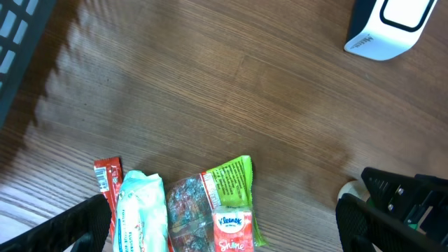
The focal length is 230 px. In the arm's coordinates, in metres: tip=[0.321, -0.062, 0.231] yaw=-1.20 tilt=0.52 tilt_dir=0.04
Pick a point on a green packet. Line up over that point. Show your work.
Green packet: at (231, 181)
Spot straight below the gripper: (194, 153)
Gap right in the picture: about 0.050 m
Gap up in the picture: about -0.037 m
Picture right, in the arm's axes = (cos(yaw), sin(yaw)) = (cos(-1.20), sin(-1.20)) = (0.362, -0.932)
Picture up, in the arm's axes = (-sin(yaw), cos(yaw)) = (0.932, 0.362)
Move = gap right * picture right + gap up * picture up = 0.050 * (0.362, -0.932) + (-0.037) * (0.932, 0.362) = (-0.016, -0.060) m
Target = tip + move = (0.321, -0.062) + (-0.016, -0.060) = (0.305, -0.122) m
Length of the move = sqrt((-0.016)^2 + (-0.060)^2) = 0.062 m
Lined up already (within 0.02 m)? 0.062 >= 0.02, so no
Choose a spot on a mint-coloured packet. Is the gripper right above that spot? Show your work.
Mint-coloured packet: at (141, 213)
Spot straight below the gripper: (194, 153)
Gap right in the picture: about -0.066 m
Gap up in the picture: about -0.067 m
Picture right, in the arm's axes = (cos(yaw), sin(yaw)) = (cos(-1.20), sin(-1.20)) = (0.362, -0.932)
Picture up, in the arm's axes = (-sin(yaw), cos(yaw)) = (0.932, 0.362)
Move = gap right * picture right + gap up * picture up = -0.066 * (0.362, -0.932) + (-0.067) * (0.932, 0.362) = (-0.086, 0.037) m
Target = tip + move = (0.321, -0.062) + (-0.086, 0.037) = (0.235, -0.025) m
Length of the move = sqrt((-0.086)^2 + 0.037^2) = 0.094 m
Lined up (within 0.02 m)? 0.094 >= 0.02, so no
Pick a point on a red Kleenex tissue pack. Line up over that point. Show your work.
Red Kleenex tissue pack: at (231, 229)
Spot straight below the gripper: (194, 153)
Gap right in the picture: about 0.043 m
Gap up in the picture: about -0.090 m
Picture right, in the arm's axes = (cos(yaw), sin(yaw)) = (cos(-1.20), sin(-1.20)) = (0.362, -0.932)
Picture up, in the arm's axes = (-sin(yaw), cos(yaw)) = (0.932, 0.362)
Move = gap right * picture right + gap up * picture up = 0.043 * (0.362, -0.932) + (-0.090) * (0.932, 0.362) = (-0.068, -0.073) m
Target = tip + move = (0.321, -0.062) + (-0.068, -0.073) = (0.253, -0.135) m
Length of the move = sqrt((-0.068)^2 + (-0.073)^2) = 0.100 m
Lined up already (within 0.02 m)? 0.100 >= 0.02, so no
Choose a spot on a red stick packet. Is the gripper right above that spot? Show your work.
Red stick packet: at (107, 176)
Spot straight below the gripper: (194, 153)
Gap right in the picture: about -0.119 m
Gap up in the picture: about -0.029 m
Picture right, in the arm's axes = (cos(yaw), sin(yaw)) = (cos(-1.20), sin(-1.20)) = (0.362, -0.932)
Picture up, in the arm's axes = (-sin(yaw), cos(yaw)) = (0.932, 0.362)
Move = gap right * picture right + gap up * picture up = -0.119 * (0.362, -0.932) + (-0.029) * (0.932, 0.362) = (-0.070, 0.100) m
Target = tip + move = (0.321, -0.062) + (-0.070, 0.100) = (0.251, 0.038) m
Length of the move = sqrt((-0.070)^2 + 0.100^2) = 0.122 m
Lined up (within 0.02 m)? 0.122 >= 0.02, so no
